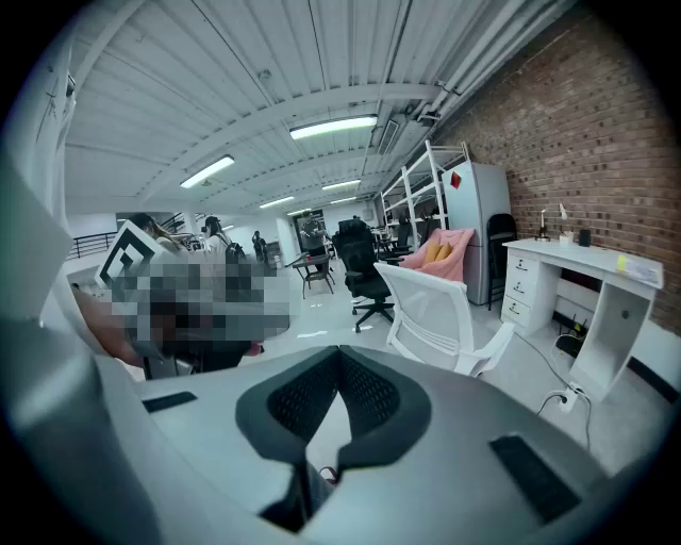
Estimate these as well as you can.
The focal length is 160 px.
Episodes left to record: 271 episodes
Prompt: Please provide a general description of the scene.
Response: The photo presents a wide, fisheye view of a large indoor workspace with a white ceiling, bright strip lights and a brick wall on the right. Various pieces of furniture stand around the room, and several people are visible on the left and in the background. A gripper occupies the foreground, and part of the left side has been pixelated.

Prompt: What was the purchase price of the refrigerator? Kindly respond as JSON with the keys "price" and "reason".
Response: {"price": null, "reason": "The purchase price cannot be determined from the photo."}

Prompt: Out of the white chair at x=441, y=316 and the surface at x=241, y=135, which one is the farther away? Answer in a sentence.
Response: Checking the white chair at x=441, y=316 against the surface at x=241, y=135, the farther from the camera turns out to be the surface at x=241, y=135.

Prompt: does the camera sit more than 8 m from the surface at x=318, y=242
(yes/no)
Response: No

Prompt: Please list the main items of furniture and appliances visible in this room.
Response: Desk, office chairs, refrigerator, shelving, tables, pink-covered seat.

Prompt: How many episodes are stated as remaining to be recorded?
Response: There are 271 episodes left to record.

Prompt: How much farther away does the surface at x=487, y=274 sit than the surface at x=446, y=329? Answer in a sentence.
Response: Subtracting the depth of the surface at x=446, y=329 from that of the surface at x=487, y=274 gives 0.82 m.

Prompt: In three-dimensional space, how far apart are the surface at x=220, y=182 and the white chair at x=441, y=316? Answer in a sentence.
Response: Measured in 3D, the distance from the surface at x=220, y=182 to the white chair at x=441, y=316 is 4.70 m.

